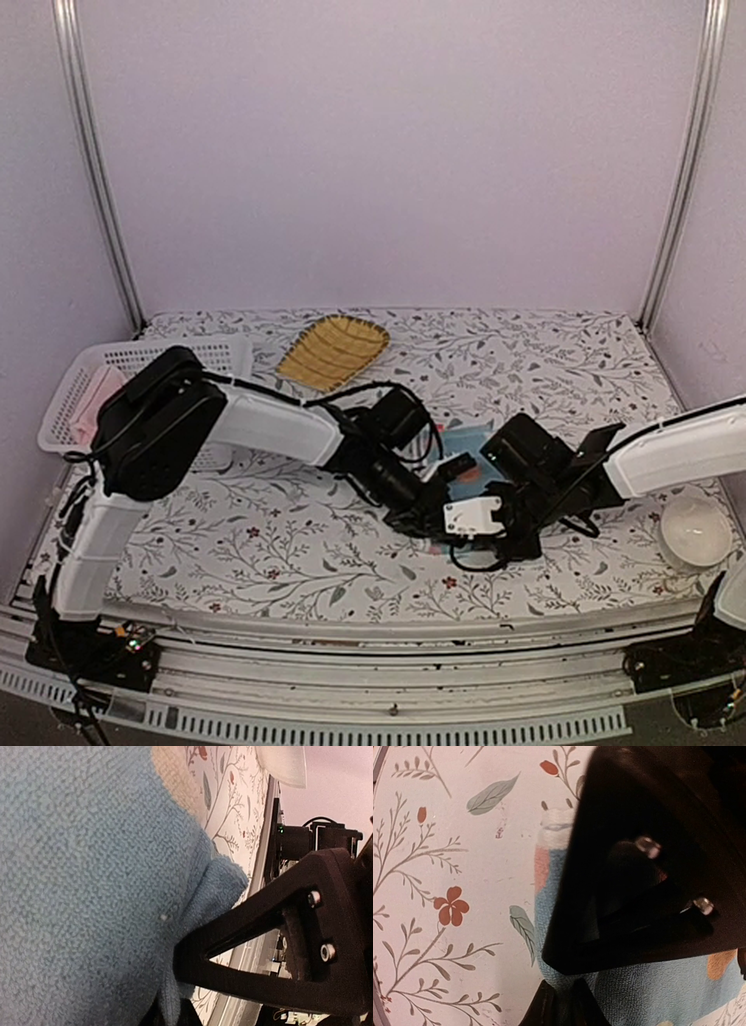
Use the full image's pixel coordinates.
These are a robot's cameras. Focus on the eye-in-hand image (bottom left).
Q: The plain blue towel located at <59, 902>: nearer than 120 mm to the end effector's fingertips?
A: yes
